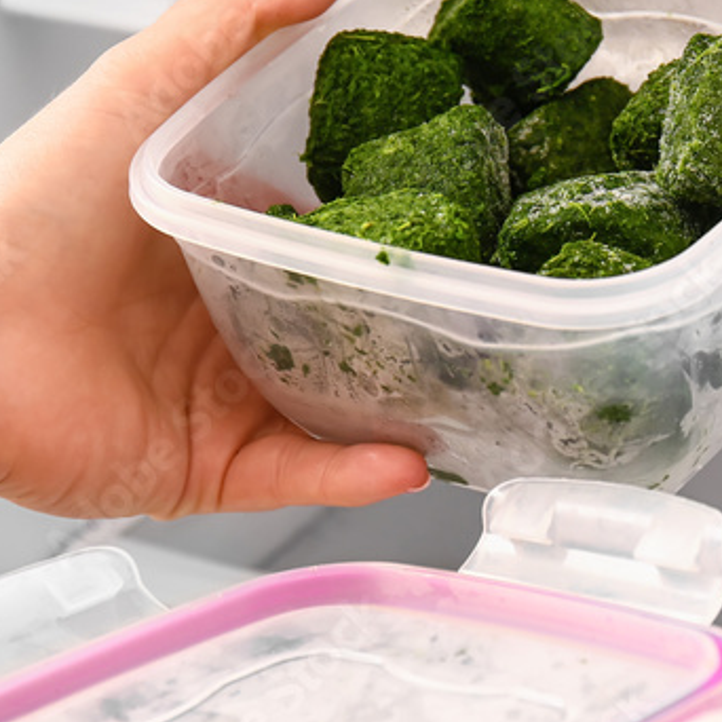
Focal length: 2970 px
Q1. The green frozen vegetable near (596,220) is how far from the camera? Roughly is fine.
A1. Around 623 mm

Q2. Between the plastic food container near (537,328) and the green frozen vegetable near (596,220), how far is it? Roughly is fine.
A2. Around 35 mm

